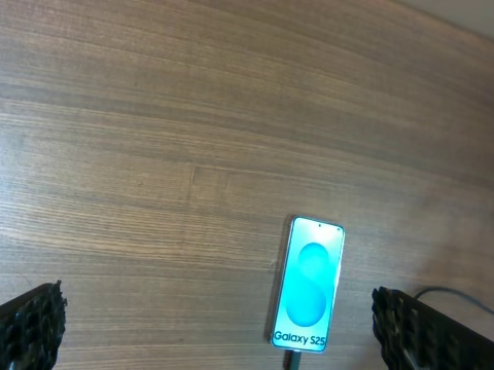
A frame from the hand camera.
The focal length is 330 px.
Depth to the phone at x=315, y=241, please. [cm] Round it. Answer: 39 cm, roughly.
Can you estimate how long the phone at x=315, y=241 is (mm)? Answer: Around 147 mm, longest side.
